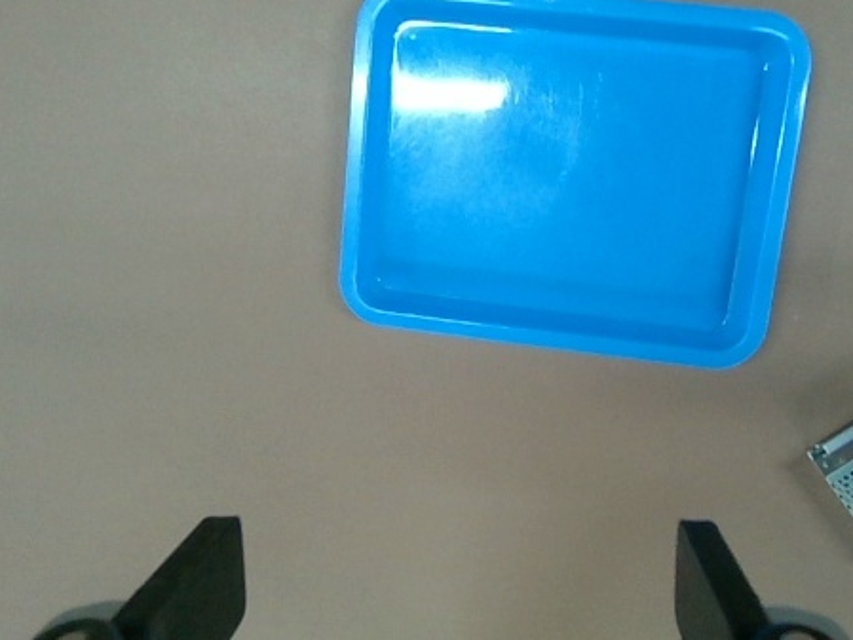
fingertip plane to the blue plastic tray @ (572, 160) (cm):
42.8
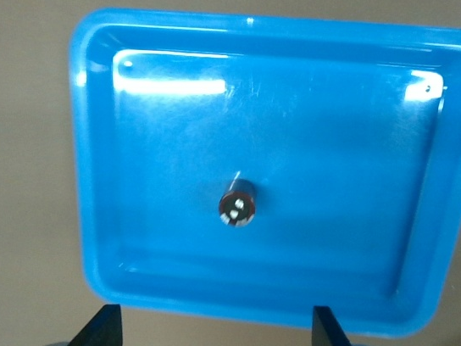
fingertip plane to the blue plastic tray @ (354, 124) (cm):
13.5
